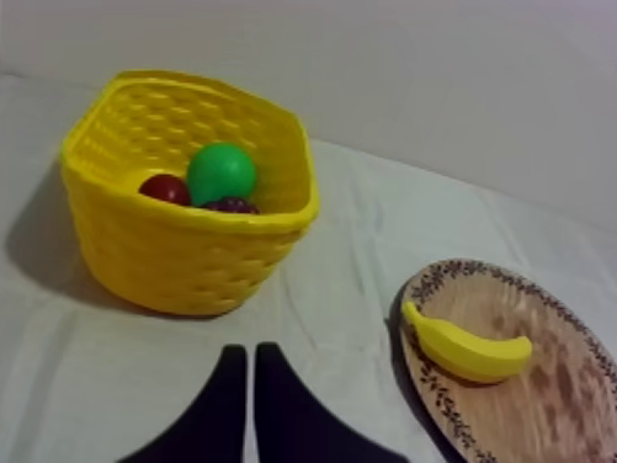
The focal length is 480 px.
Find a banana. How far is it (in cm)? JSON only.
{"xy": [466, 347], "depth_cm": 34.8}
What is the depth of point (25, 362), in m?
0.30
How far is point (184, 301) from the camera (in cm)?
33.9
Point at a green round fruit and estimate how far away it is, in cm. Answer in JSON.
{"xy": [221, 173], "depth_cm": 42.5}
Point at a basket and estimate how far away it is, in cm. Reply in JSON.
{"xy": [182, 259], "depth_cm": 30.3}
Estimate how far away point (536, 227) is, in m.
0.64
